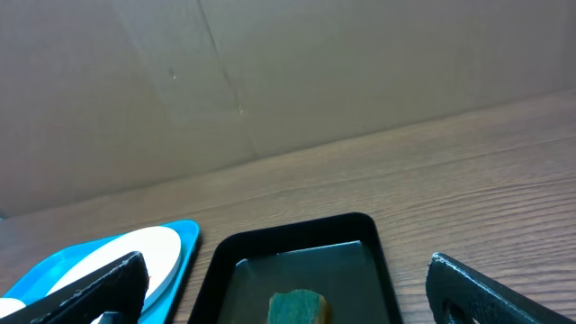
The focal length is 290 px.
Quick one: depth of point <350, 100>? It's roughly 0.58 metres from the lens.
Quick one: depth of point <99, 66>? It's roughly 0.58 metres from the lens.
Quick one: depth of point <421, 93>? It's roughly 0.56 metres from the lens.
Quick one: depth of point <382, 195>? It's roughly 0.41 metres from the lens.
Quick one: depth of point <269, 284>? It's roughly 0.32 metres from the lens.
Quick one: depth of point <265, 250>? It's roughly 0.36 metres from the lens.
